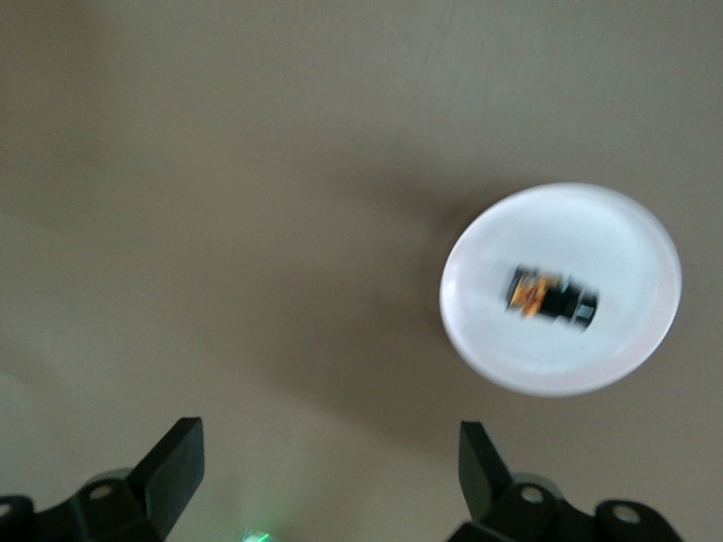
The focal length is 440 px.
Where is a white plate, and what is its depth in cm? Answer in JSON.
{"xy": [583, 232], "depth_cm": 34.9}
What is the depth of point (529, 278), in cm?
35.3
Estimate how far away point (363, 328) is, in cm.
43.1
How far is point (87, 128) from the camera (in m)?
0.428
